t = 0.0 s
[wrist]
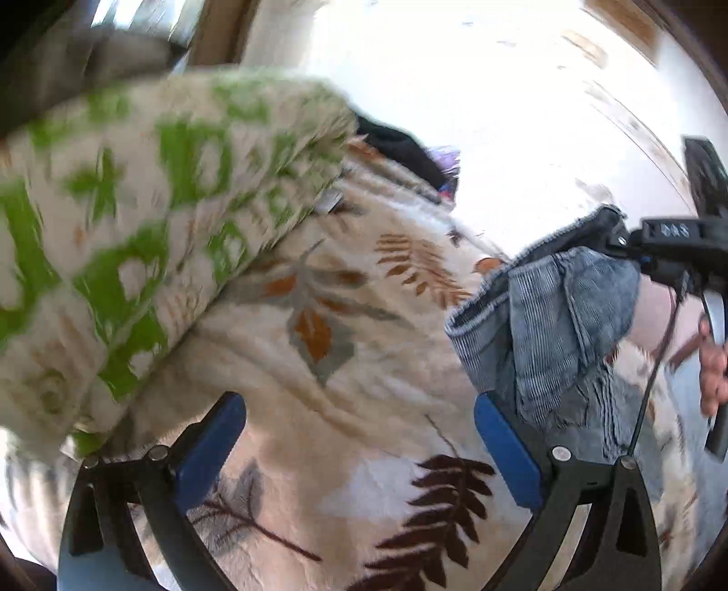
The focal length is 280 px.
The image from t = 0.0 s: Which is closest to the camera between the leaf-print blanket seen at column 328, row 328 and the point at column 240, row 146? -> the point at column 240, row 146
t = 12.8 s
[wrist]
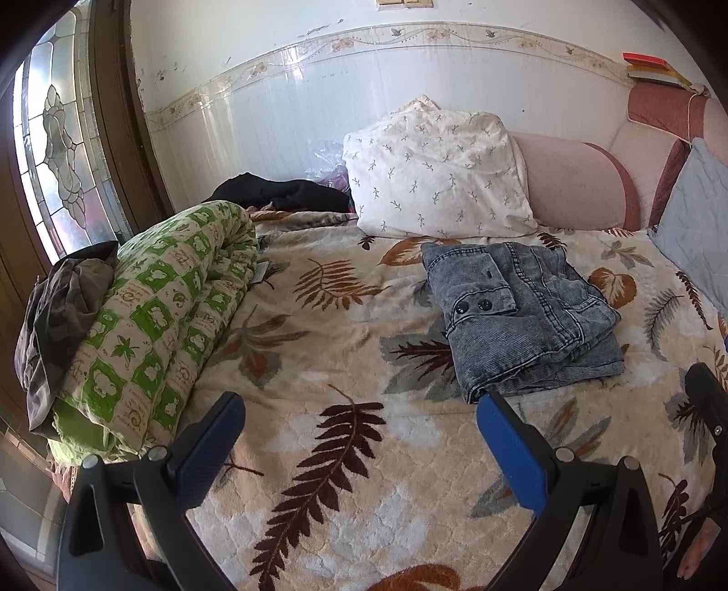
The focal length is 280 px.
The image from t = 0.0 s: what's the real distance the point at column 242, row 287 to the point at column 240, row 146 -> 10.7 centimeters
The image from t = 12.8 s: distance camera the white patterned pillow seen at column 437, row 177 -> 47.4 centimeters
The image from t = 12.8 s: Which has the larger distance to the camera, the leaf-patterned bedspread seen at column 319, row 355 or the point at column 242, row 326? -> the point at column 242, row 326
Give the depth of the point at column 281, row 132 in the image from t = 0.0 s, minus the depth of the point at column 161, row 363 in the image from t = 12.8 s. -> -6.9 centimeters
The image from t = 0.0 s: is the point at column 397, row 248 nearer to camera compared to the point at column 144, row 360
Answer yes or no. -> no
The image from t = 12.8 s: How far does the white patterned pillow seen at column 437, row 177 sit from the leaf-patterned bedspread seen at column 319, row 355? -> 39.3 centimeters
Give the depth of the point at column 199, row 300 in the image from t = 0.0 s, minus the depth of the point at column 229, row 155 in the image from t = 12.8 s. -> -70.5 centimeters
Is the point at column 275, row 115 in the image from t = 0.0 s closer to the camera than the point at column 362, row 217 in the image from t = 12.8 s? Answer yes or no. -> yes
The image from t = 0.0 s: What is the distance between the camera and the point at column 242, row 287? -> 19.5 centimeters
